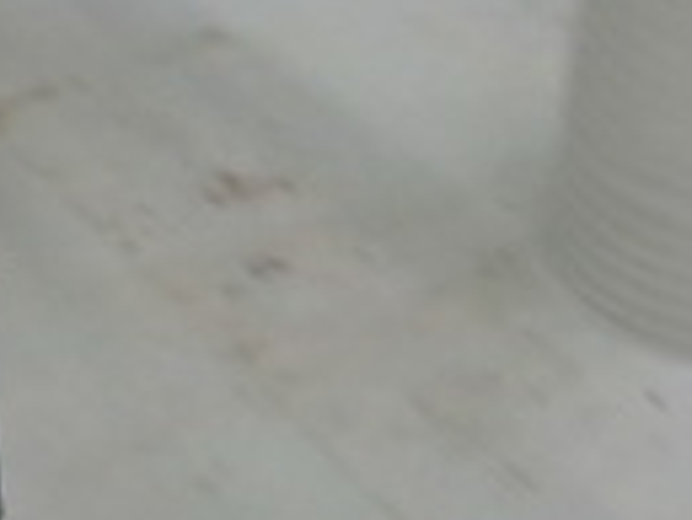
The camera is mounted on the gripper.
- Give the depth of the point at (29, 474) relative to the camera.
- Approx. 19.9 cm
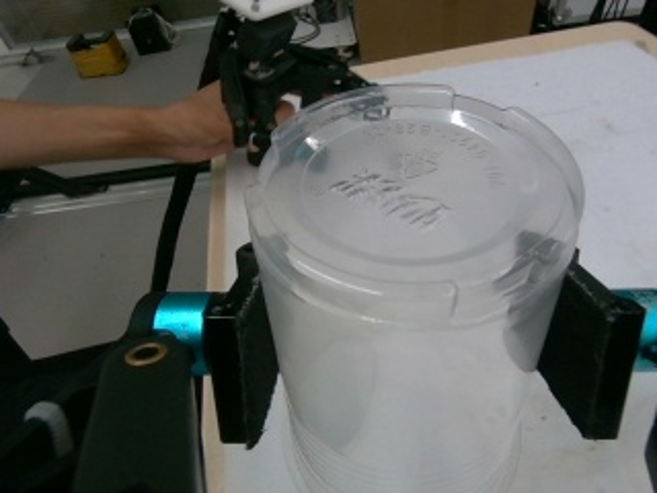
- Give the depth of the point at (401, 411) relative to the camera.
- Approx. 8.1 cm
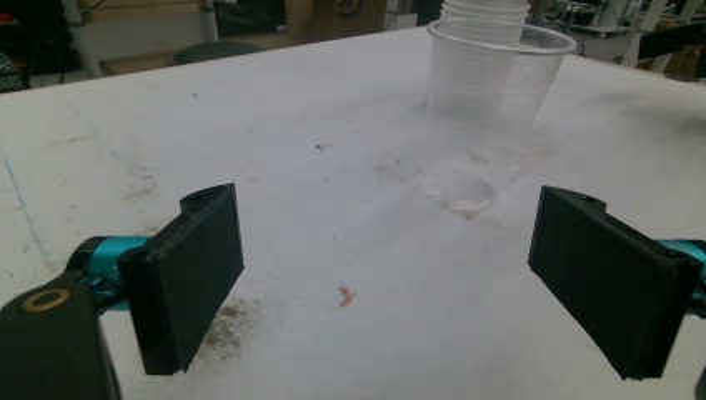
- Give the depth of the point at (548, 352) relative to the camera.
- Approx. 14.1 cm
